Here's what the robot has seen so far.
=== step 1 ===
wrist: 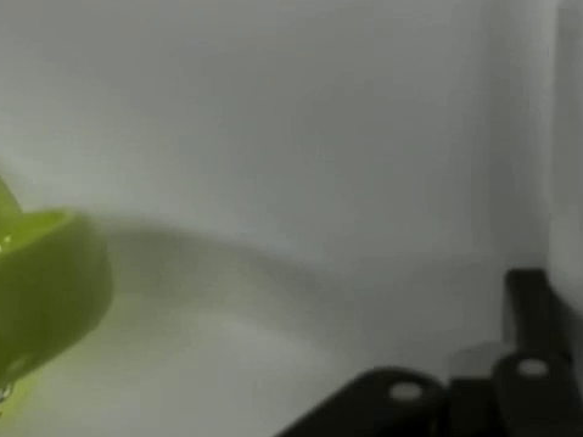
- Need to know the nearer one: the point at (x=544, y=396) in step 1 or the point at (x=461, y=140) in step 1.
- the point at (x=544, y=396) in step 1
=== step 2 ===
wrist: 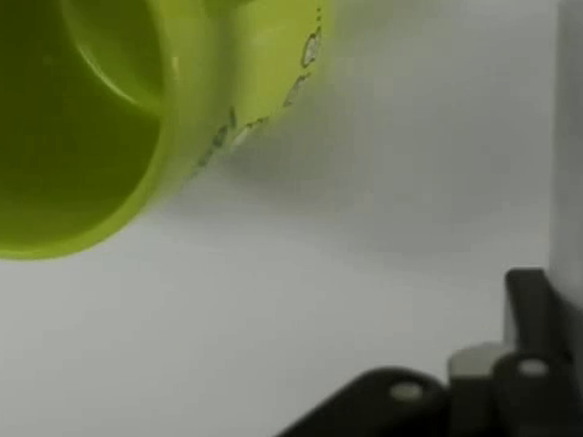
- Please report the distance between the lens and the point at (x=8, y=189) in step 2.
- 21.3cm
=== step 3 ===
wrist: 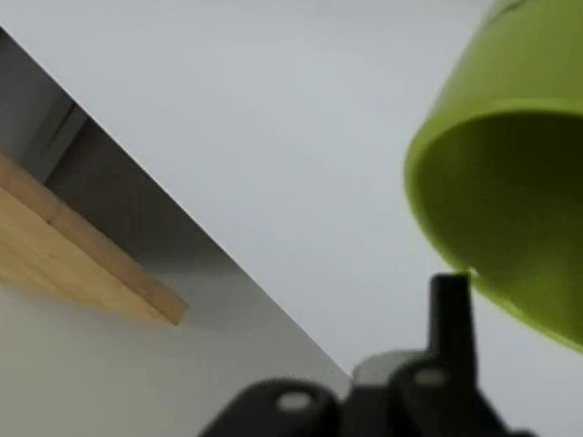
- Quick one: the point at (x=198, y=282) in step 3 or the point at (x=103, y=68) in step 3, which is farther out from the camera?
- the point at (x=198, y=282) in step 3
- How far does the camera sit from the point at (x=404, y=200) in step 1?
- 17.3cm
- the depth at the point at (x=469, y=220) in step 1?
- 17.0cm
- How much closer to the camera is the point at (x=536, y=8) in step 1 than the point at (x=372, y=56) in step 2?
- 9.7cm
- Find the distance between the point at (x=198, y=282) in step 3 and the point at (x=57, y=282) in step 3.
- 17.9cm
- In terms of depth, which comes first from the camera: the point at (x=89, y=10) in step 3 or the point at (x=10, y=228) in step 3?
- the point at (x=89, y=10) in step 3
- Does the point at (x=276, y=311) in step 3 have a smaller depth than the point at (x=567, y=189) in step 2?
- no
